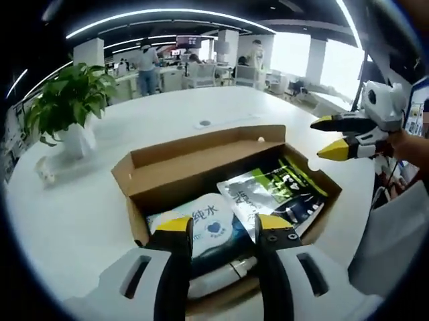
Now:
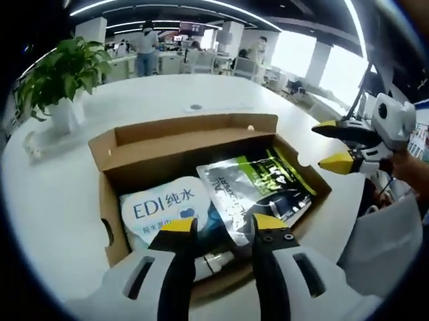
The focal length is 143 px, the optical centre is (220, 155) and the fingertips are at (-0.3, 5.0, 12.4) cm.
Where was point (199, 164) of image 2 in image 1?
[219, 180]
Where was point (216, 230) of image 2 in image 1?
[241, 239]
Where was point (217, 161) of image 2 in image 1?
[235, 176]
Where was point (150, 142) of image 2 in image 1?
[166, 162]
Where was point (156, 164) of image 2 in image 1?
[178, 185]
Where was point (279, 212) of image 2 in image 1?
[296, 217]
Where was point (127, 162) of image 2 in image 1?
[151, 186]
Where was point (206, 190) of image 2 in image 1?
[228, 204]
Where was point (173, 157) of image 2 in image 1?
[194, 177]
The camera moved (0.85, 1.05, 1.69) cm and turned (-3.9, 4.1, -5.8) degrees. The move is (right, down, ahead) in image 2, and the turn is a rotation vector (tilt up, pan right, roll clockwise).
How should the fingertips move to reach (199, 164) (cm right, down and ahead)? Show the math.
Same point in image 1: (219, 180)
Lens distortion: small
Without the rotation = (219, 180) rotated by (3.9, -4.1, 5.8) degrees = (207, 169)
Parallax in x = 207 - 199 = 8 px, too small to triangulate
Depth ~ 20.0 cm
Right of the camera = (x - centre x) * depth / focal length = (199 - 220) * 20.0 / 143 = -2.9 cm
Down from the camera = (y - centre y) * depth / focal length = (164 - 155) * 20.0 / 143 = 1.3 cm
Offset = (right, down, depth) - fingertips = (-2.9, 1.3, 20.0) - (-0.3, 5.0, 12.4) = (-2.6, -3.7, 7.6) cm
Between the fingers? no
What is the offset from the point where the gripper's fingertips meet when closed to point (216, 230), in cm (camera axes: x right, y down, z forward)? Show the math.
Same point in image 1: (241, 239)
Lens distortion: too large to triangulate
Depth ~ 14.1 cm
Right of the camera ~ -0.4 cm
Down from the camera ~ 8.2 cm
Offset = (right, down, depth) - fingertips = (-0.4, 8.2, 14.1) - (-0.3, 5.0, 12.4) = (-0.1, 3.2, 1.7) cm
Between the fingers? no
